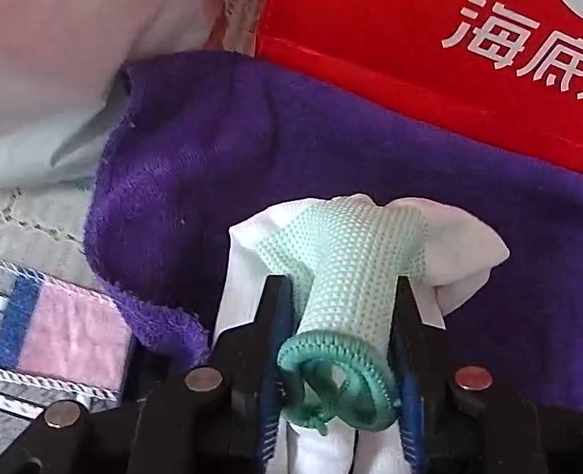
The camera sees the purple towel @ (207, 145) at a depth of 16.2 cm.
The camera sees the spot at pixel (60, 229) at a depth of 17.1 cm.
The camera sees the spot at pixel (68, 135) at a depth of 14.5 cm.
The camera sees the spot at pixel (203, 135) at a depth of 16.2 cm.
The camera sees the spot at pixel (505, 71) at a depth of 16.0 cm.
The camera sees the spot at pixel (82, 339) at a depth of 15.8 cm.
The spot at pixel (126, 360) lies at roughly 15.8 cm from the camera.
